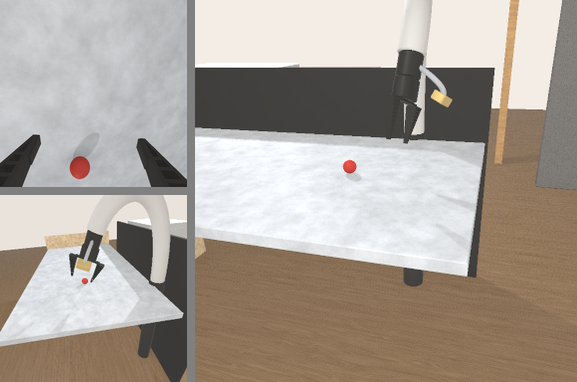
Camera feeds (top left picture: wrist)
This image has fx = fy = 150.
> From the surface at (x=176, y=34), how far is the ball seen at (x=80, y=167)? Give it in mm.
about 297 millimeters
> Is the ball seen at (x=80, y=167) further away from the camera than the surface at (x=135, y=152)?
no
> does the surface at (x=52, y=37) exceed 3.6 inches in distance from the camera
yes
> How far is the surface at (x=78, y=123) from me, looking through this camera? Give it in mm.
about 266 millimeters
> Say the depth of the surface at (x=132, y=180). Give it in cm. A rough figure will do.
about 42 centimeters
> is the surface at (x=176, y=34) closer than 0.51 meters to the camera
yes
